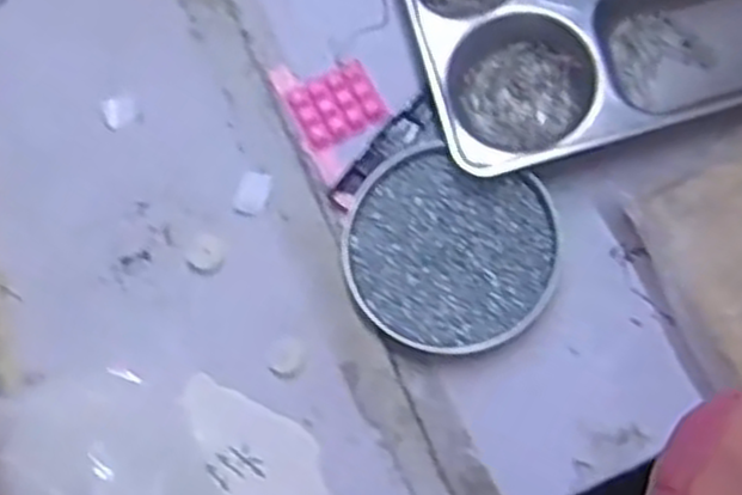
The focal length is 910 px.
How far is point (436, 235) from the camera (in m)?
0.580
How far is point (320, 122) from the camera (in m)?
0.619
